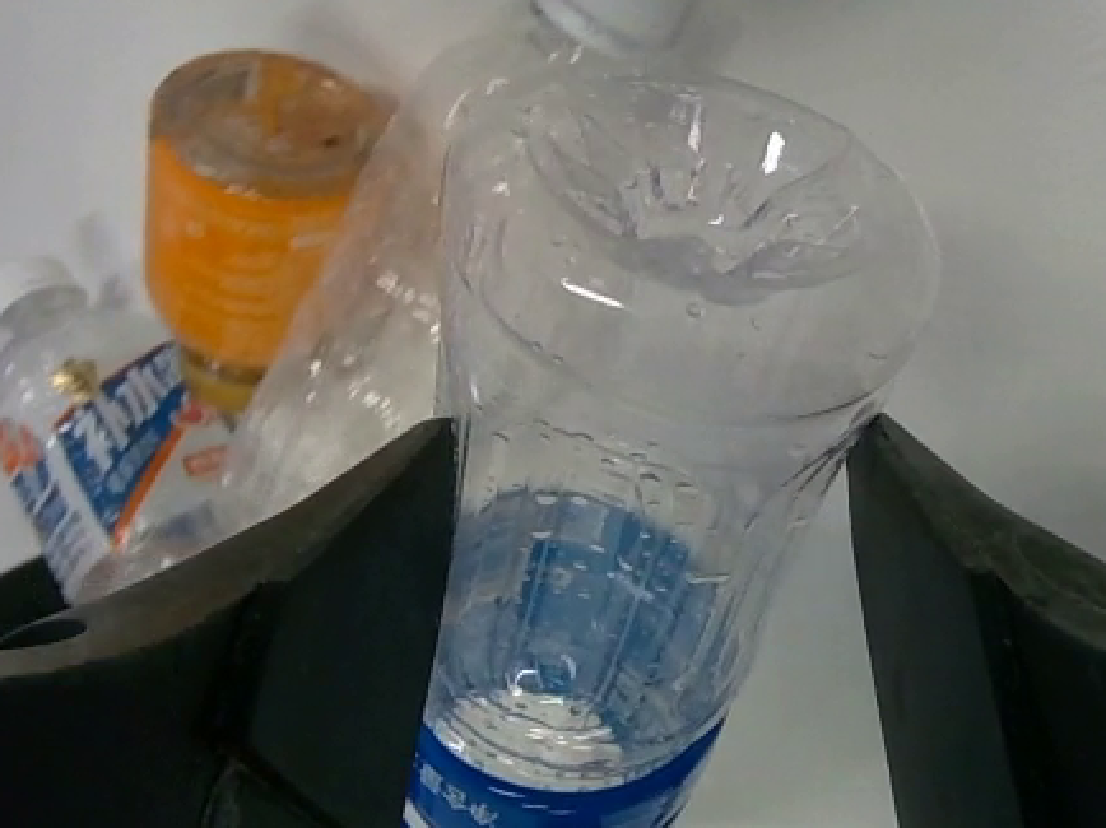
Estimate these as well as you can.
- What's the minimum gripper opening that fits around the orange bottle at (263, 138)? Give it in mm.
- 47 millimeters
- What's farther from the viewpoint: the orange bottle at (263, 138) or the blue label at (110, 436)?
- the blue label
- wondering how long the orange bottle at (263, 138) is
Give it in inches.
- 3.4 inches
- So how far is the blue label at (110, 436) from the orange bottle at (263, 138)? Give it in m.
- 0.149 meters
